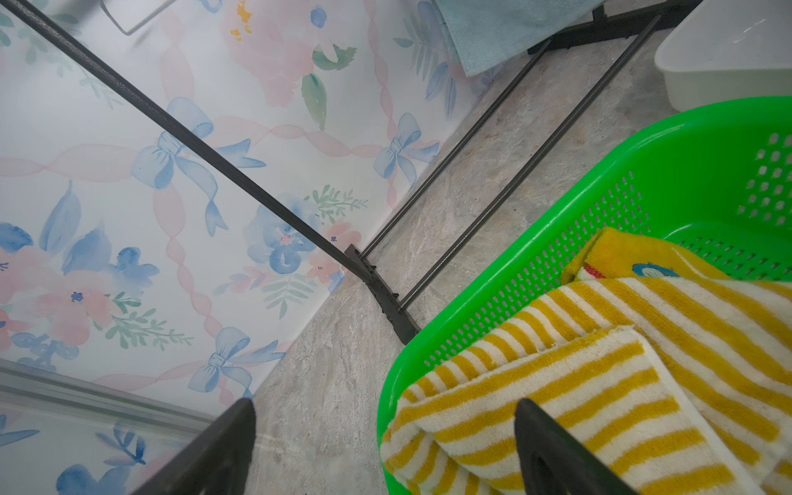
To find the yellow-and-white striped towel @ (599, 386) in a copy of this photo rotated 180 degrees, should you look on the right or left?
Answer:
left
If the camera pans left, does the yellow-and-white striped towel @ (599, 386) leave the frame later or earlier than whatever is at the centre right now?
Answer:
earlier
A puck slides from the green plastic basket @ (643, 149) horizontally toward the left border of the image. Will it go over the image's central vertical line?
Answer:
yes
